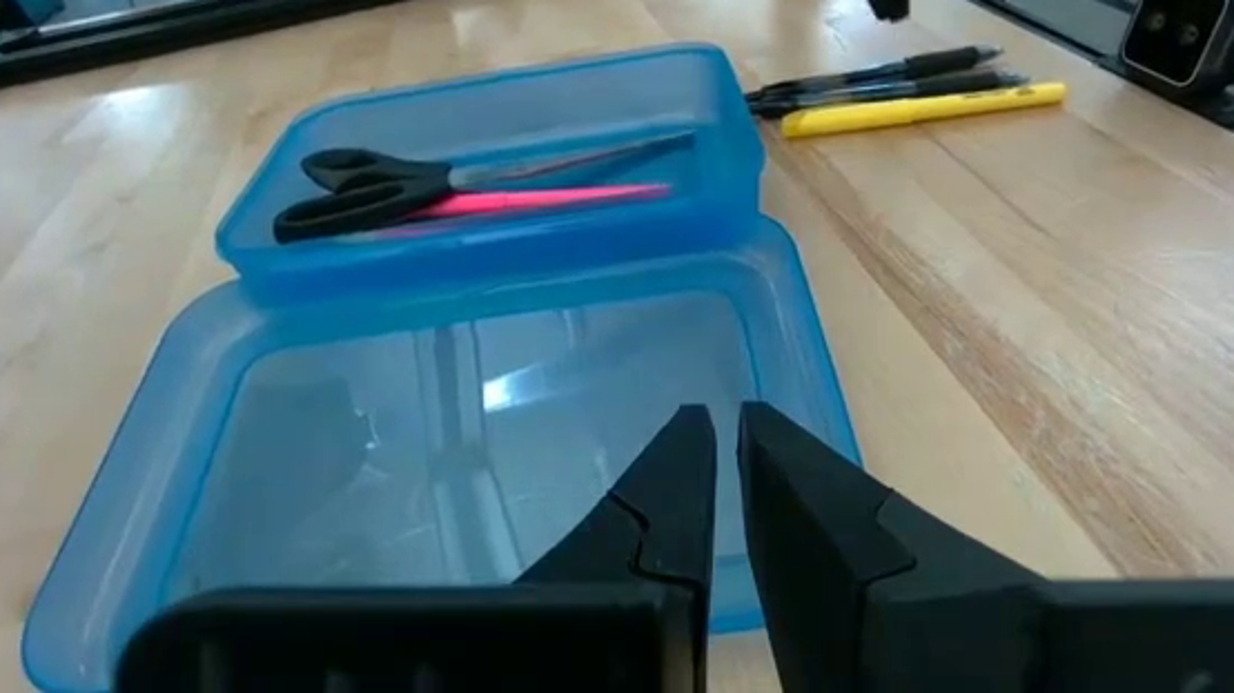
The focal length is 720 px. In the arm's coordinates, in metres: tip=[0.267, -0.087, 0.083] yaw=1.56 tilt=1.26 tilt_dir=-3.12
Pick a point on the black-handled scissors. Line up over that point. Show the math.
Black-handled scissors: pixel (410, 179)
Where the gripper would land: (736, 690)
Gap right in the image: about -0.125 m
Gap up in the image: about 0.214 m
Image right, in the arm's axes = (cos(yaw), sin(yaw)) = (cos(1.56), sin(1.56)) = (0.011, 1.000)
Image up, in the arm's axes = (-sin(yaw), cos(yaw)) = (-1.000, 0.011)
Move = gap right * image right + gap up * image up = -0.125 * (0.011, 1.000) + 0.214 * (-1.000, 0.011) = (-0.215, -0.123) m
New position = tip + move = (0.267, -0.087) + (-0.215, -0.123) = (0.052, -0.210) m
Distance to move = sqrt((-0.215)^2 + (-0.123)^2) = 0.248 m
Already lined up (within 0.02 m)? 0.248 >= 0.02, so no
